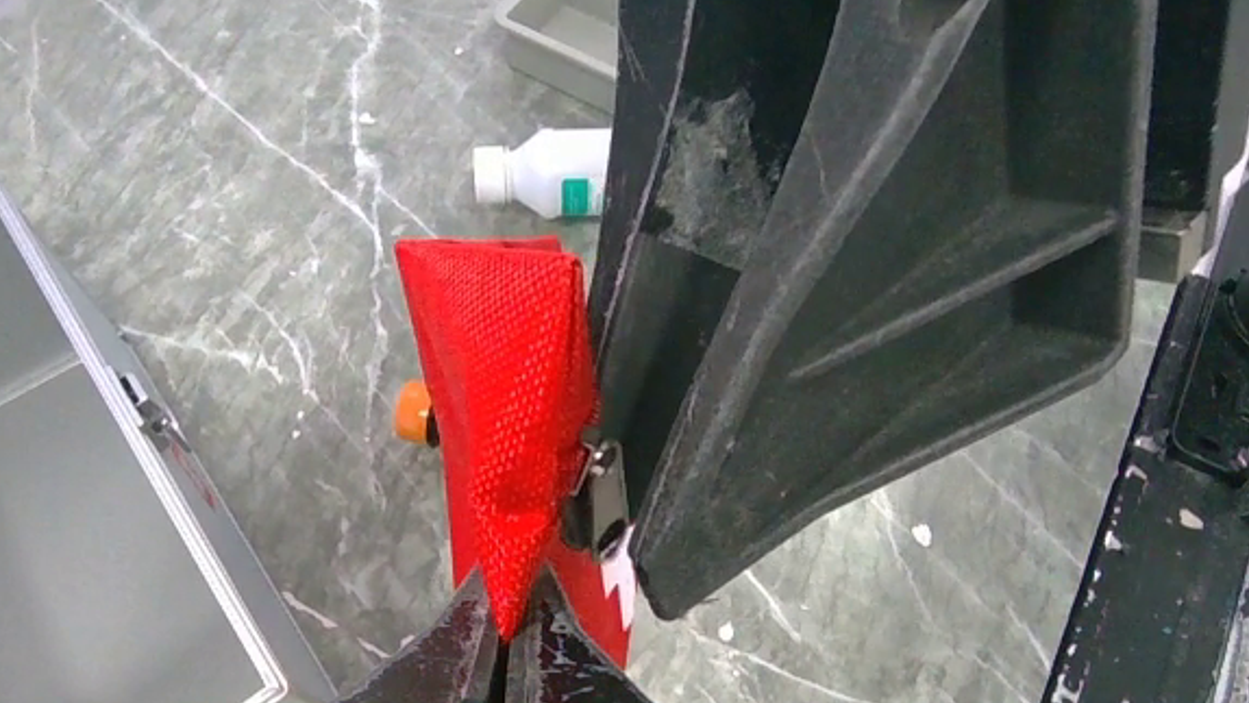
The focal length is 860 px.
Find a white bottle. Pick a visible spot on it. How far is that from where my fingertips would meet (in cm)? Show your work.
Where the fingertips would meet: at (561, 583), depth ≈ 14.9 cm
White bottle: at (547, 166), depth ≈ 43.9 cm
Ahead = object depth - fingertip depth = 43.9 - 14.9 = 29.0 cm
Right of the fingertips ≈ -0.5 cm
Down from the fingertips ≈ -17.8 cm
Distance = √(ahead² + right² + down²) = √(29.0² + (-0.5)² + (-17.8)²) = 34.0 cm
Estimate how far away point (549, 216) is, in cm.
46.3
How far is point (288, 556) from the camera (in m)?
0.40
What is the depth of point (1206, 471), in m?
0.41
